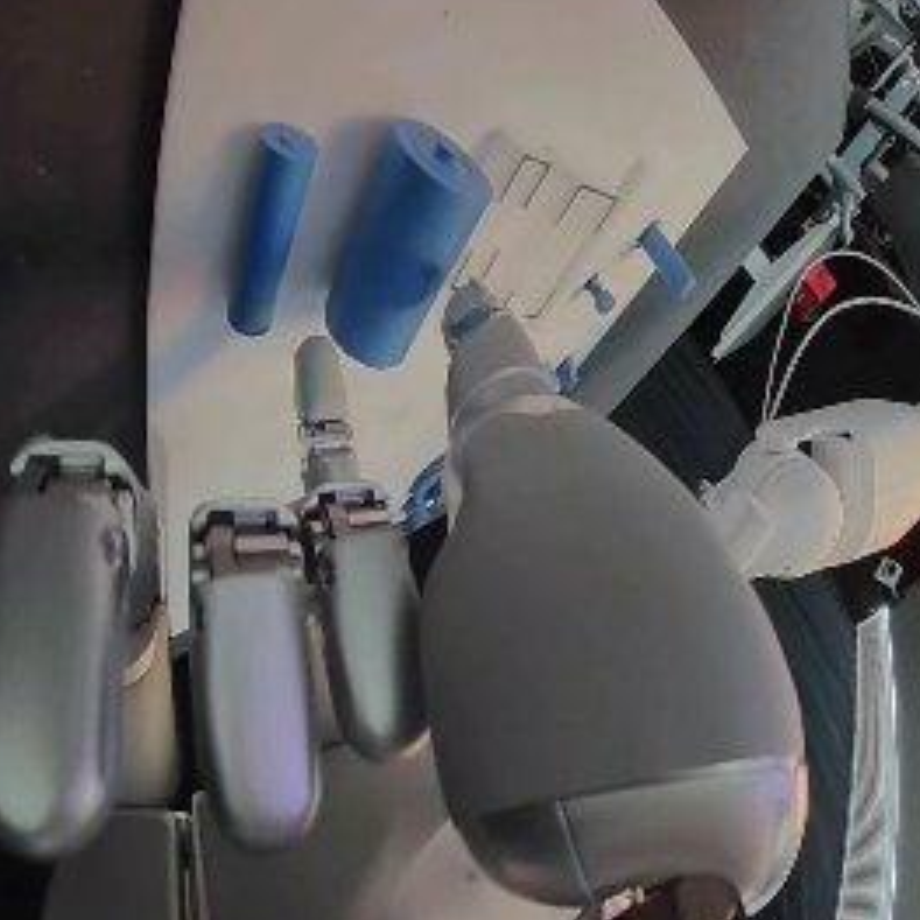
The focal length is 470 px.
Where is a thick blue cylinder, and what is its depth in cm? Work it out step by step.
Pixel: (400, 246)
Opposite edges: (352, 223), (449, 271)
Apparent span = √((449 − 352)² + (271 − 223)²) = 108 px
Real span ≈ 3.1 cm
Distance from the camera = focal length × real span ÷ apparent span = 470 × 3.1 ÷ 108 = 13.5 cm
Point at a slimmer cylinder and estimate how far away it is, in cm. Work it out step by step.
Pixel: (274, 225)
Opposite edges: (248, 335), (292, 126)
Apparent span = √((292 − 248)² + (335 − 126)²) = 214 px
Real span ≈ 4.9 cm
Distance from the camera = focal length × real span ÷ apparent span = 470 × 4.9 ÷ 214 = 10.8 cm
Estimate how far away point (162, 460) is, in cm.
16.7
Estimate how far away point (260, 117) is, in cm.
9.8
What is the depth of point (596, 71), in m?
0.151
